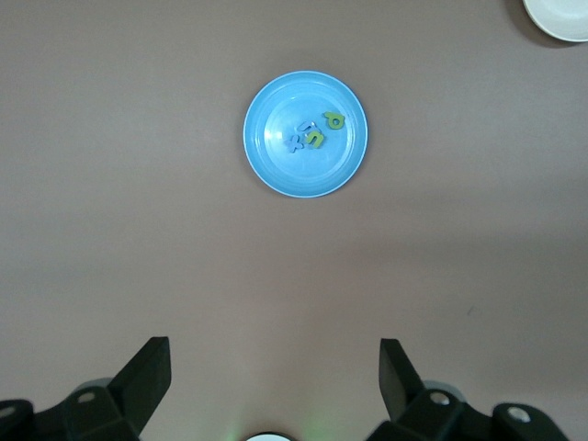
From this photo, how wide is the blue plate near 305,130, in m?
0.198 metres
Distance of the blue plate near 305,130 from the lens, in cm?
58.3 centimetres
